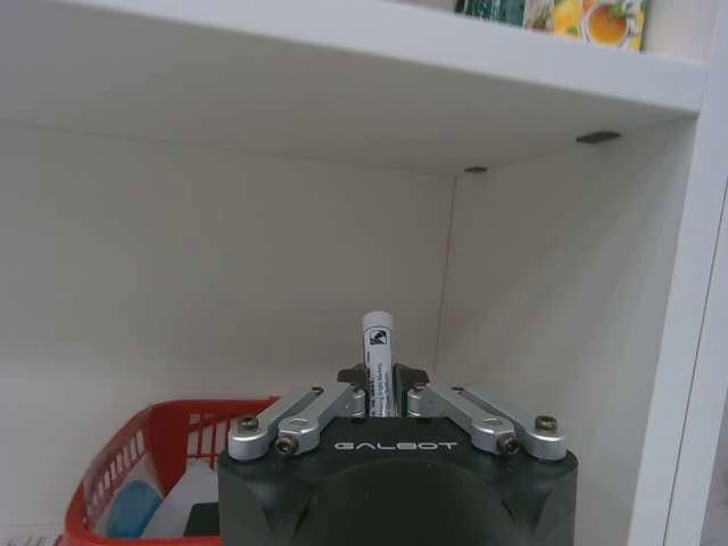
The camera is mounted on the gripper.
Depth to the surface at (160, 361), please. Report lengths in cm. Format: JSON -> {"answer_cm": 37.0}
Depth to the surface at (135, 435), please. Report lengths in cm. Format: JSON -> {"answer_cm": 31.9}
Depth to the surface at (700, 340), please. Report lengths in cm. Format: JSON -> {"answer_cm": 18.2}
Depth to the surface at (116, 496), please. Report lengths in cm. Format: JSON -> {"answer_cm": 27.8}
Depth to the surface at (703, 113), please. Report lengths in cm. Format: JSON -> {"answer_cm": 17.0}
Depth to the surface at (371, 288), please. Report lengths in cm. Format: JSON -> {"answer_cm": 39.8}
